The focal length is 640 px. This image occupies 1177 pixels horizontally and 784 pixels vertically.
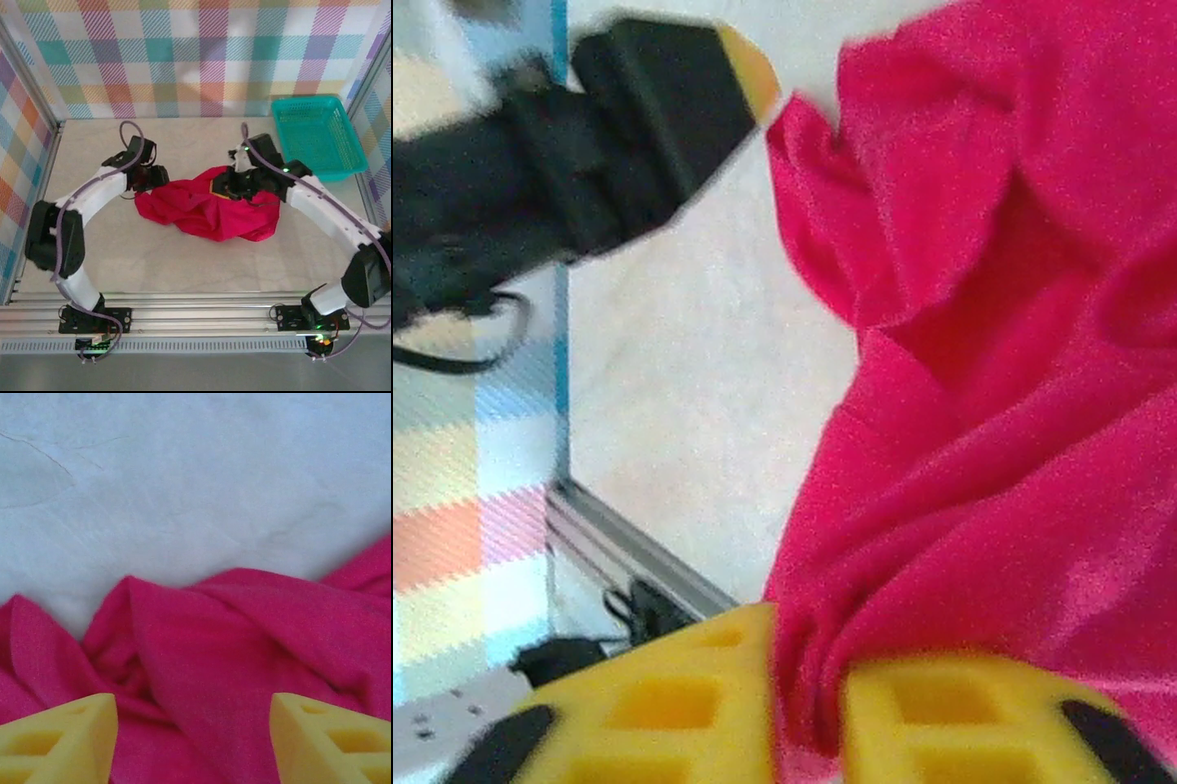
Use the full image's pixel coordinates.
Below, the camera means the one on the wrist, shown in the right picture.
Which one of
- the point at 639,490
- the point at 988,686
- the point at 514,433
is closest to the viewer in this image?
the point at 988,686

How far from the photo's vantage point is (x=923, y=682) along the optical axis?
0.228 feet

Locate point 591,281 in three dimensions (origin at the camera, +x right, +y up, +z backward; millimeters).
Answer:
(-182, 104, -606)

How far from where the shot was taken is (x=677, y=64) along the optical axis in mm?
204

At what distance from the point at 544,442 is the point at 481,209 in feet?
1.89

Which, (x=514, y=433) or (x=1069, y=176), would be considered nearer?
(x=1069, y=176)

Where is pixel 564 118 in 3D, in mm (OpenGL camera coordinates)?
(-66, 82, -192)

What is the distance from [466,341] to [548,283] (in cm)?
10.7

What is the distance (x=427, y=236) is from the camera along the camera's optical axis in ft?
0.64

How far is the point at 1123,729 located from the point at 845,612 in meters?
0.03

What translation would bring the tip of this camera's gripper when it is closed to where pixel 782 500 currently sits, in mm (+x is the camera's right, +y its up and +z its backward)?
(-4, -37, -334)

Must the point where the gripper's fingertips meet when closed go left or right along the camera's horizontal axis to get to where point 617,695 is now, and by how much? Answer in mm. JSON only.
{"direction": "left", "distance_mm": 21}

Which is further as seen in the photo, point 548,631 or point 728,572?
point 548,631

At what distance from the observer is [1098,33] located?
22.5 centimetres

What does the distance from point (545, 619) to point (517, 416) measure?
0.26 metres

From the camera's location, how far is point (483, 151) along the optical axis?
201 millimetres

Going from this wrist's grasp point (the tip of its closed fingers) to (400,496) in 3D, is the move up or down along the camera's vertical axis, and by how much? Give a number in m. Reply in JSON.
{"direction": "down", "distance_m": 0.069}

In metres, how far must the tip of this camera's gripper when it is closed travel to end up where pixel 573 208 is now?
0.15

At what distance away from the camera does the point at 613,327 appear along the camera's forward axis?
0.58 meters

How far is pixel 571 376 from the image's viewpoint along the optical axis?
0.66m

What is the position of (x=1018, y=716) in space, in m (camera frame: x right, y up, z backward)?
(0.022, -0.031, -0.061)

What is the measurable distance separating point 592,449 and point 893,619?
0.61 metres

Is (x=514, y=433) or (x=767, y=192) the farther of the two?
(x=514, y=433)

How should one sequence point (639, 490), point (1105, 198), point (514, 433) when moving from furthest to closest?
point (514, 433)
point (639, 490)
point (1105, 198)

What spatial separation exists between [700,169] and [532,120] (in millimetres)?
52

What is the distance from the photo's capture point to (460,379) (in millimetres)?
661

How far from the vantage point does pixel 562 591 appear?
748mm
